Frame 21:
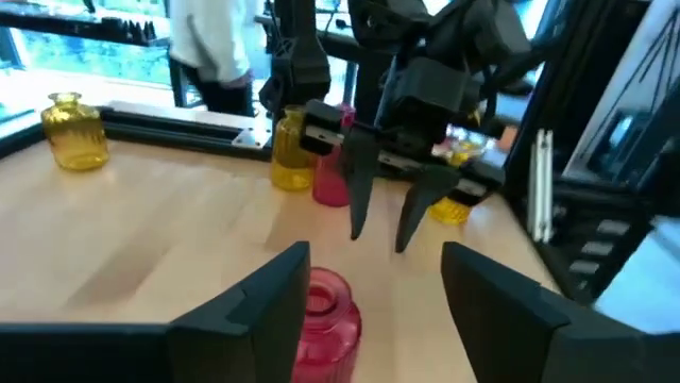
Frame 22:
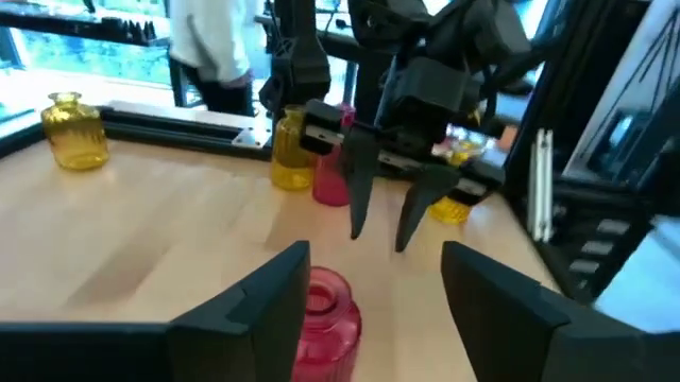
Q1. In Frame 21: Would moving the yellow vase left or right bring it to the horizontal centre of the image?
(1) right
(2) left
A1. (1)

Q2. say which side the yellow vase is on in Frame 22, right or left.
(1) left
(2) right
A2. (1)

